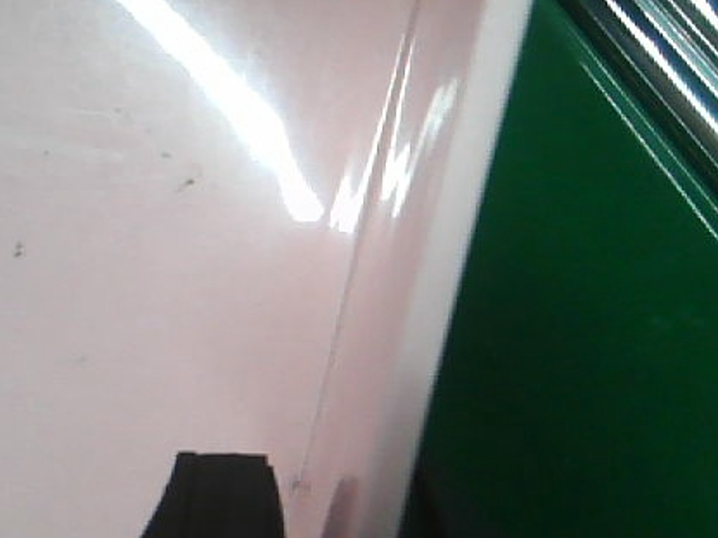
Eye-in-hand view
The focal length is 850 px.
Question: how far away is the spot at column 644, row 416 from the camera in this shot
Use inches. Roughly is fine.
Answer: About 14 inches.

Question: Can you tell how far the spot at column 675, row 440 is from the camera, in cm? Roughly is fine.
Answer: About 34 centimeters.

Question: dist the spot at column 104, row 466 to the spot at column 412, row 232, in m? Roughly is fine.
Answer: About 0.11 meters.

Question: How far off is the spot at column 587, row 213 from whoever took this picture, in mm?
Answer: About 373 millimeters.

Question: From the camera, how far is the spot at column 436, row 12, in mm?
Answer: About 170 millimeters.

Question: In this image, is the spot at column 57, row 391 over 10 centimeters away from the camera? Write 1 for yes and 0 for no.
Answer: 1

